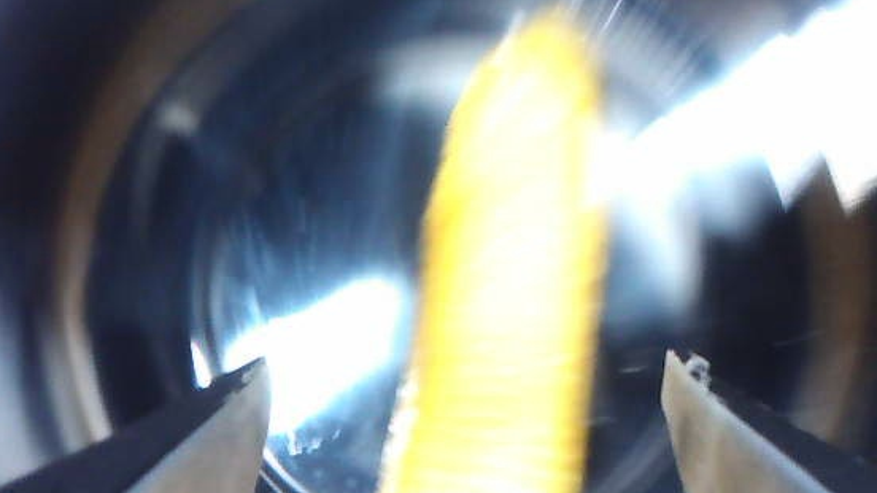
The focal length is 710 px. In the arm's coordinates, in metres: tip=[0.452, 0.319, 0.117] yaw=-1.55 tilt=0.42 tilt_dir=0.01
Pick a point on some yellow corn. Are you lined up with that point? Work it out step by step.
Yellow corn: pixel (502, 336)
Going straight down, the gripper lands at: (481, 369)
Error right in the image ≈ 0.004 m
Error up in the image ≈ 0.006 m
Image right, in the arm's axes = (cos(yaw), sin(yaw)) = (cos(-1.55), sin(-1.55)) = (0.021, -1.000)
Image up, in the arm's axes = (-sin(yaw), cos(yaw)) = (1.000, 0.021)
Move = error right × image right + error up × image up = 0.004 × (0.021, -1.000) + 0.006 × (1.000, 0.021) = (0.006, -0.004) m
New position = tip + move = (0.452, 0.319) + (0.006, -0.004) = (0.458, 0.315) m
Length of the move = √(0.006² + (-0.004)²) = 0.007 m
Lined up (within 0.02 m)? 0.007 < 0.02, so yes
